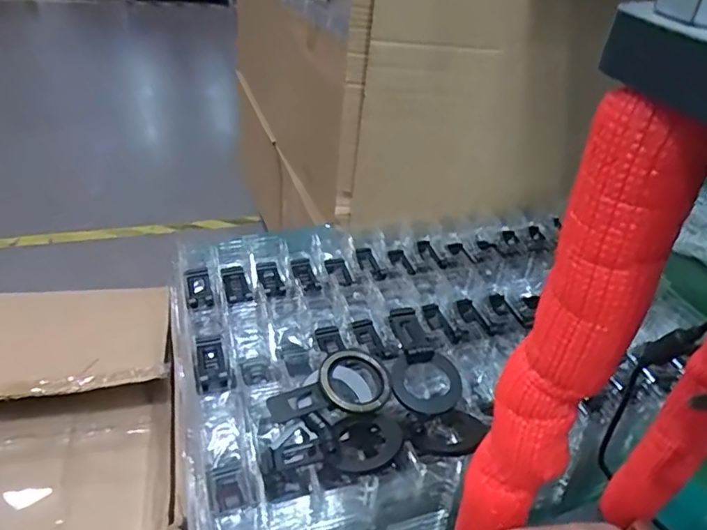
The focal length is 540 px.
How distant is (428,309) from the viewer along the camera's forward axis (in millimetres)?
533

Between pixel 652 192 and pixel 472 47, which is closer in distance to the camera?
pixel 652 192

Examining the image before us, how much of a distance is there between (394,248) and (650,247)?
46.0 centimetres

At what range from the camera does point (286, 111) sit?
3.720ft

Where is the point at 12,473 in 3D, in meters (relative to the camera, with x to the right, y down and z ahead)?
(-0.411, 0.251, 0.654)

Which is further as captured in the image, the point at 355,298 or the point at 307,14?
the point at 307,14

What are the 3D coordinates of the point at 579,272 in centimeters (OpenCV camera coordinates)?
(7.3, 0.2, 17.4)

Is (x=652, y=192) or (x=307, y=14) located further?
(x=307, y=14)

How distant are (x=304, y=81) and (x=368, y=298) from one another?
0.641 m

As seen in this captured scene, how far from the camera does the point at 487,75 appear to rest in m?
0.573

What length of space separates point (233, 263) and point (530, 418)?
1.319ft

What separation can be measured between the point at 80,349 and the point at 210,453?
0.552 meters

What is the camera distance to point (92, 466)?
67.9cm

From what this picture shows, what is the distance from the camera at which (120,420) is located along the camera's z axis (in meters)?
0.725

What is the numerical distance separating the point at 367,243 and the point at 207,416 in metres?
0.265

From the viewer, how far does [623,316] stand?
17.6 centimetres

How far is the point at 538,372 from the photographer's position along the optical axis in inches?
8.16

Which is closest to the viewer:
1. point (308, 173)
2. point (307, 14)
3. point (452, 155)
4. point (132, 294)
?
point (452, 155)

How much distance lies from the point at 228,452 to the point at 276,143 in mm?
959

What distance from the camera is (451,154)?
2.038ft

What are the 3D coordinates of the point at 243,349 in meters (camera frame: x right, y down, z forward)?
(-0.102, 0.078, 0.506)

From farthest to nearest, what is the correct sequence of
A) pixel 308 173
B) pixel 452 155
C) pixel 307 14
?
pixel 308 173
pixel 307 14
pixel 452 155

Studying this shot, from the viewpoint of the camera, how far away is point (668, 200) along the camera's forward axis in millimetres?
152
